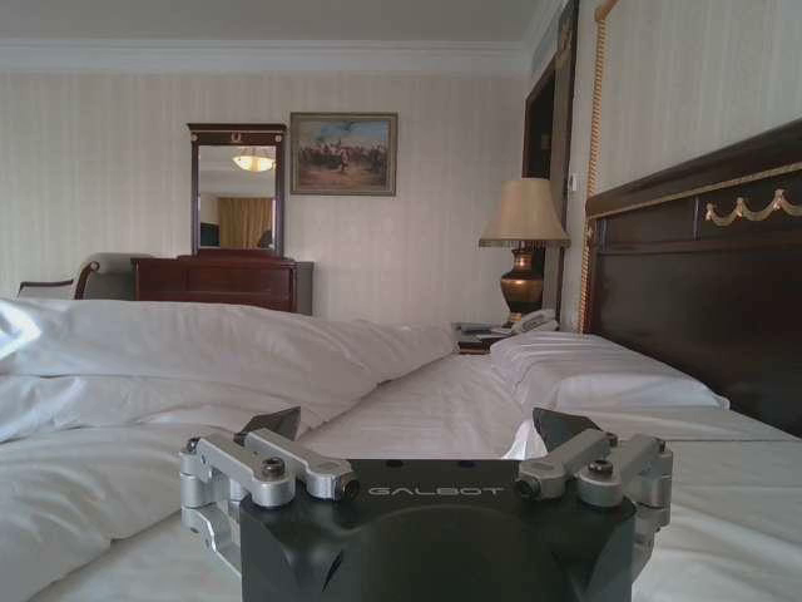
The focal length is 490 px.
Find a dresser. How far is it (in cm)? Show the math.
Position in the image: (241, 279)
Edge pixels: (134, 271), (310, 286)
Apparent span = sqrt((310 - 134)^2 + (286 - 271)^2) = 177 px
True span: about 120.0 cm
Depth = focal length * true span / apparent span = 490 * 120.0 / 177 = 332.2 cm
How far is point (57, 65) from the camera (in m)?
3.718
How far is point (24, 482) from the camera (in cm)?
51.2
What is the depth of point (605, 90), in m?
1.948
